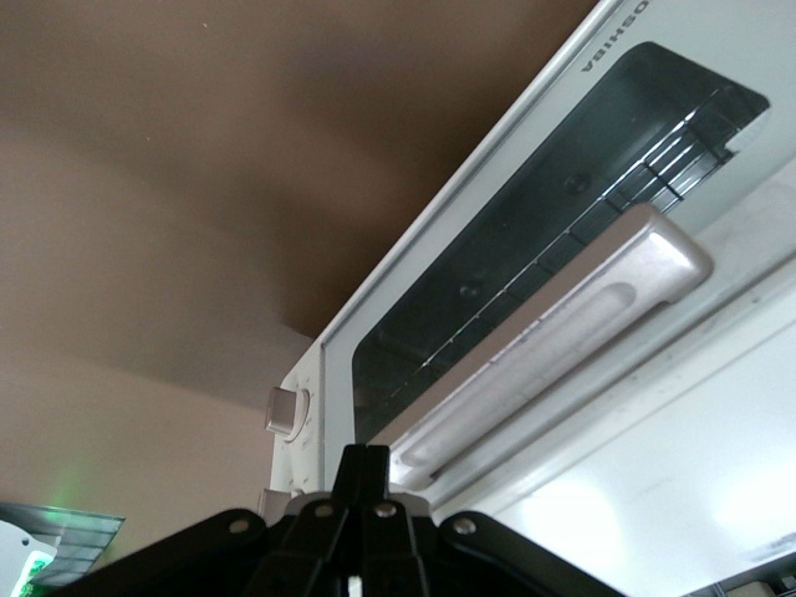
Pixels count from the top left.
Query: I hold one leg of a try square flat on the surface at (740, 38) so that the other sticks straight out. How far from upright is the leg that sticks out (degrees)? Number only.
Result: 87
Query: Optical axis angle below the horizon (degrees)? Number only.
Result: 48
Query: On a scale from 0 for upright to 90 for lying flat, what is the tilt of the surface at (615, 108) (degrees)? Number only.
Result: 60
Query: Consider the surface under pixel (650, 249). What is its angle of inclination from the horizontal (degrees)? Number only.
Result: 8
